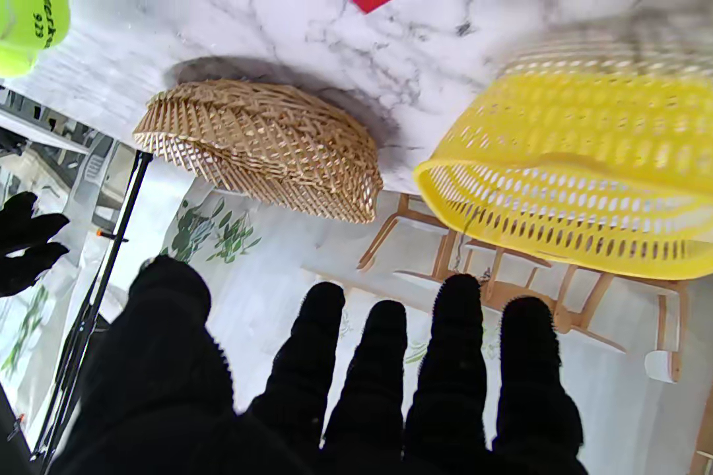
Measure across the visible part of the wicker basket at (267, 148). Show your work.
Actual size ≈ 25.2 cm
Opposite edges: (148, 103), (380, 176)
Apparent size = √((380 − 148)² + (176 − 103)²) = 243 px
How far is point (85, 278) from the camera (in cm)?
139.0
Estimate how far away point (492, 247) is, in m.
0.701
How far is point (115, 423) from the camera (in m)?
0.053
